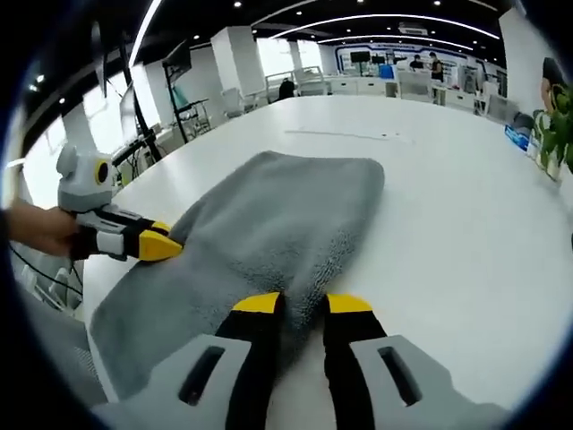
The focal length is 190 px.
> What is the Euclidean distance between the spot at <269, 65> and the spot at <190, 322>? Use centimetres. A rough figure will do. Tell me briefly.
The spot at <269, 65> and the spot at <190, 322> are 589 cm apart.
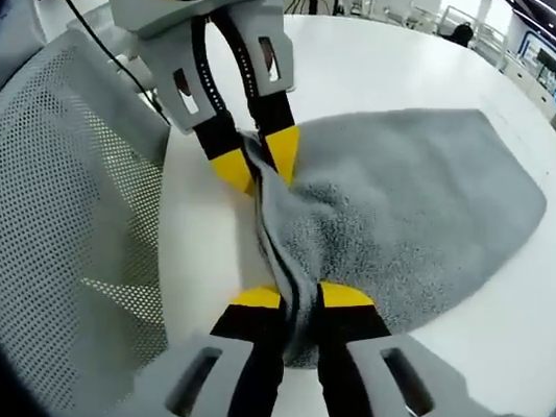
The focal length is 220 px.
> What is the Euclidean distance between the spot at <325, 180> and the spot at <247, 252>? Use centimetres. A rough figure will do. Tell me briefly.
The spot at <325, 180> and the spot at <247, 252> are 7 cm apart.
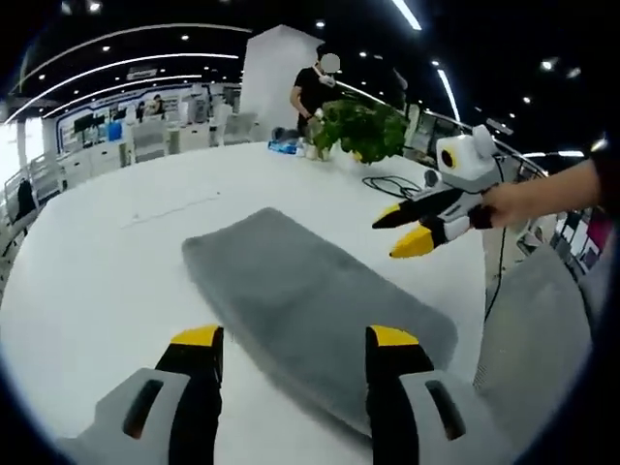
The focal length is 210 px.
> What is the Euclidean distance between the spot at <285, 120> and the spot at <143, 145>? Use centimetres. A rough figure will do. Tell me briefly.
The spot at <285, 120> and the spot at <143, 145> are 211 cm apart.
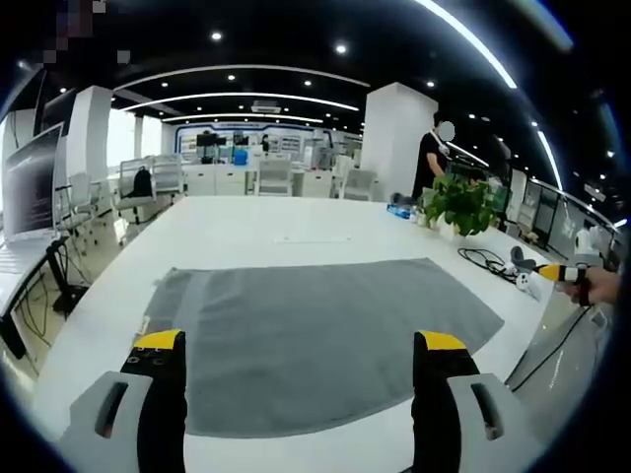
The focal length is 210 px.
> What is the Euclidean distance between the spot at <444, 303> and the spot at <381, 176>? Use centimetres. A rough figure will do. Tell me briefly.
The spot at <444, 303> and the spot at <381, 176> are 336 cm apart.
